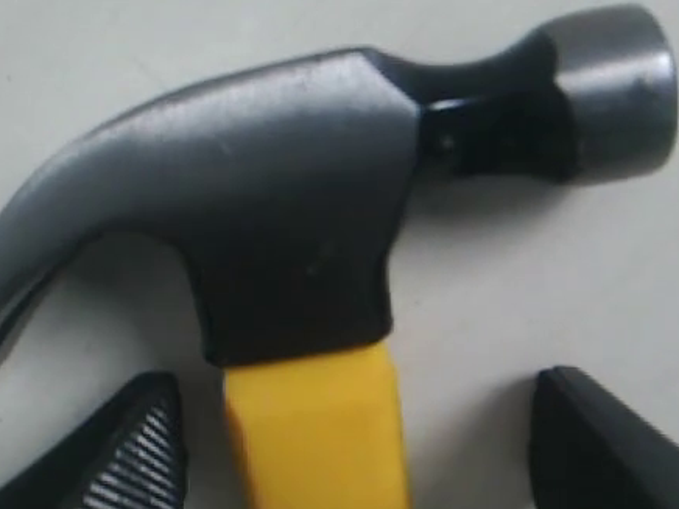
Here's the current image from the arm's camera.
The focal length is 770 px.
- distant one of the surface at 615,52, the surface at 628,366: The surface at 628,366
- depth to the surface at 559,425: 10.7 centimeters
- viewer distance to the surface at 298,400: 10.5 centimeters
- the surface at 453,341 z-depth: 12.4 centimeters
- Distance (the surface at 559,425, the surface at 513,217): 3.2 centimeters
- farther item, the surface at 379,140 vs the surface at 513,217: The surface at 513,217
